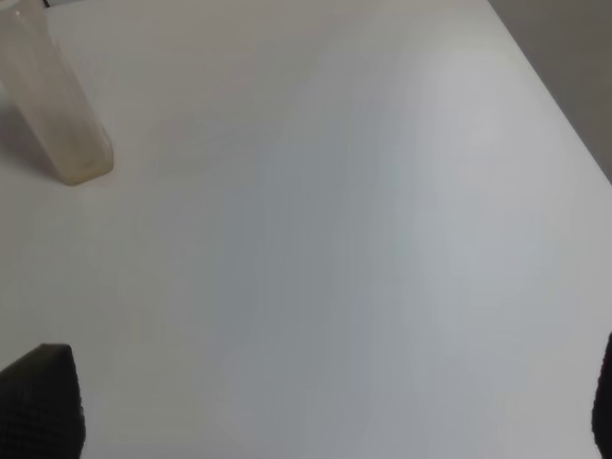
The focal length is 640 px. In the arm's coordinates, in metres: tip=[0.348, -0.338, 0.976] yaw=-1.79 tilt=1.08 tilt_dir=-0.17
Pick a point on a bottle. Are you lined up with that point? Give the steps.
Bottle: pixel (48, 95)
Where the gripper would land if lowered straight down: below the image
Error right in the image ≈ -0.199 m
Error up in the image ≈ 0.298 m
Image right, in the arm's axes = (cos(yaw), sin(yaw)) = (cos(-1.79), sin(-1.79)) = (-0.217, -0.976)
Image up, in the arm's axes = (-sin(yaw), cos(yaw)) = (0.976, -0.217)
Move = error right × image right + error up × image up = -0.199 × (-0.217, -0.976) + 0.298 × (0.976, -0.217) = (0.334, 0.130) m
Goal = tip + move = (0.348, -0.338) + (0.334, 0.130) = (0.682, -0.208) m
Distance to move = √(0.334² + 0.130²) = 0.358 m
Lined up (within 0.02 m)? 0.358 ≥ 0.02, so no
